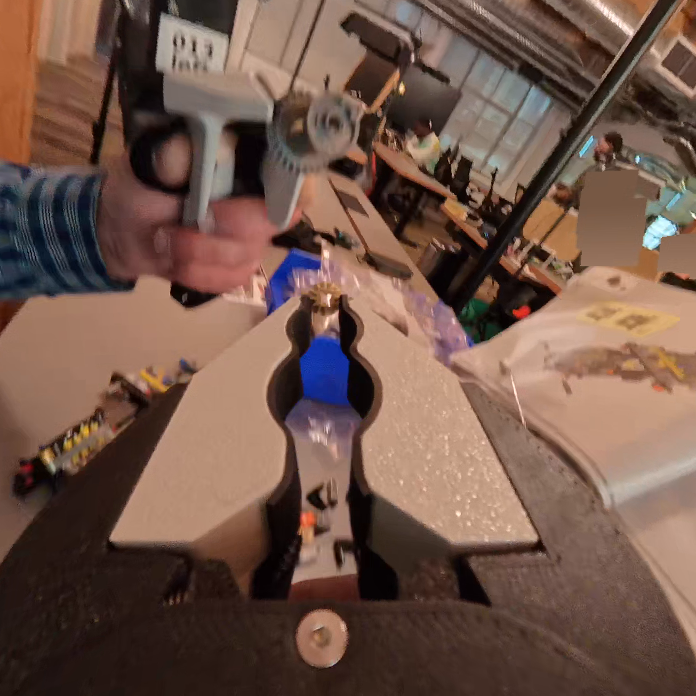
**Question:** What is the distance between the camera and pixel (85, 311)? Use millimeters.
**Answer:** around 464 millimeters

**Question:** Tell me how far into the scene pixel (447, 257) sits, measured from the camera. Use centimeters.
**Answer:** around 360.2 centimeters

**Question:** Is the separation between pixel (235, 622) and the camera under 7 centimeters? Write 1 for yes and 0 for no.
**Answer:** 1

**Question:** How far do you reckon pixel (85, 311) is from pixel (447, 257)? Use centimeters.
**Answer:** around 340.3 centimeters

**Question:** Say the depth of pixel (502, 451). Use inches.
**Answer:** around 3.2 inches

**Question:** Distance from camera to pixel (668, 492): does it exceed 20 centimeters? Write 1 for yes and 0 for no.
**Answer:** 1

